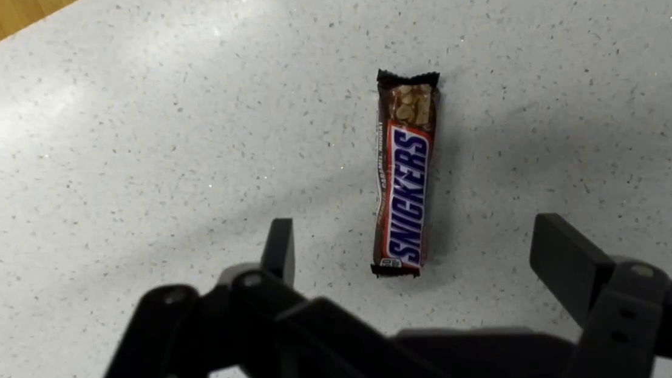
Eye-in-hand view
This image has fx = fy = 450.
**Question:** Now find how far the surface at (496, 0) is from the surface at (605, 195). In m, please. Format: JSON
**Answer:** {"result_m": 0.134}

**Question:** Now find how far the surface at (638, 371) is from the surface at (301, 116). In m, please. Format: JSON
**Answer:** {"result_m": 0.216}

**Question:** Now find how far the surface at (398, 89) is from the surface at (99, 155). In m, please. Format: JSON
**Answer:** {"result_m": 0.185}

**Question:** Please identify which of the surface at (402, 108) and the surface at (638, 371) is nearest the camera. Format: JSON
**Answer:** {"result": "surface at (638, 371)"}

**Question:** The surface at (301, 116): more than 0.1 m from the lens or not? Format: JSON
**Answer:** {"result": true}

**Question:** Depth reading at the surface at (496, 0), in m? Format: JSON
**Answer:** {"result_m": 0.252}

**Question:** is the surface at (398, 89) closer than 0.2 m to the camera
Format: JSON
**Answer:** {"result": false}

